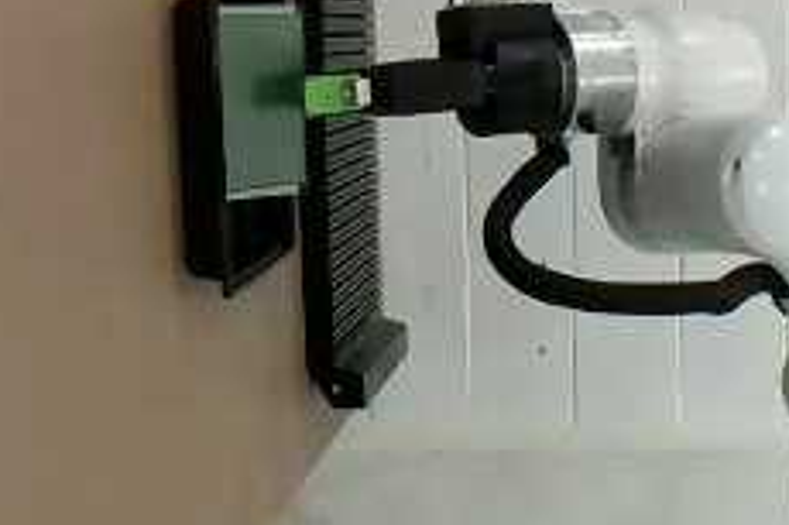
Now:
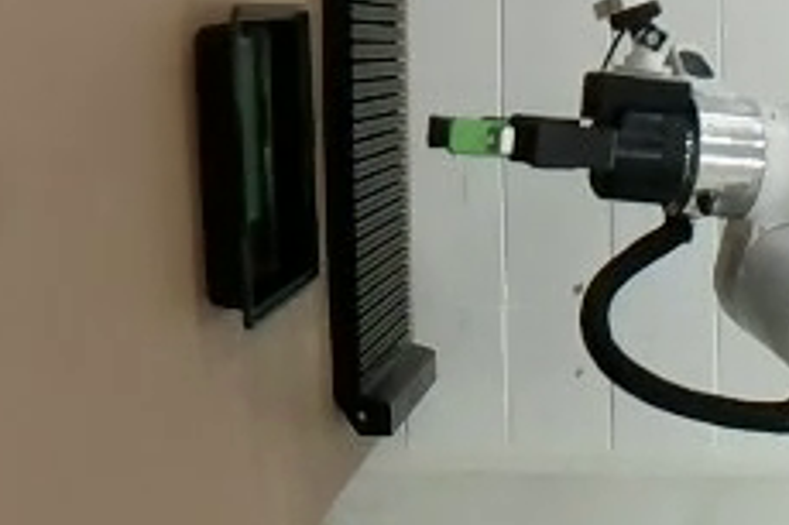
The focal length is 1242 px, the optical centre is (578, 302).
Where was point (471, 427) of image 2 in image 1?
[436, 404]
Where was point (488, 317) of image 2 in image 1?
[452, 294]
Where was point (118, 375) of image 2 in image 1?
[102, 343]
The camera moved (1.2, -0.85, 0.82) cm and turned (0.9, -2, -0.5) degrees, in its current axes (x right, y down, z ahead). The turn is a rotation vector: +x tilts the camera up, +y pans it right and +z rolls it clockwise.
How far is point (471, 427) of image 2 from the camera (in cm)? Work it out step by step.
In image 1: (436, 404)
Lens distortion: small
Corrected for the turn = (436, 404) rotated by (-0.9, 2, 0.5) degrees = (479, 422)
Disparity in x = 479 - 471 = 8 px, too small to triangulate
Estimated depth ≈ 221.5 cm
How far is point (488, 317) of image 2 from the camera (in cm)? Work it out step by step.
In image 1: (452, 294)
Lens distortion: small
Corrected for the turn = (452, 294) rotated by (-0.9, 2, 0.5) degrees = (496, 313)
Disparity in x = 496 - 488 = 8 px, too small to triangulate
Estimated depth ≈ 217.0 cm
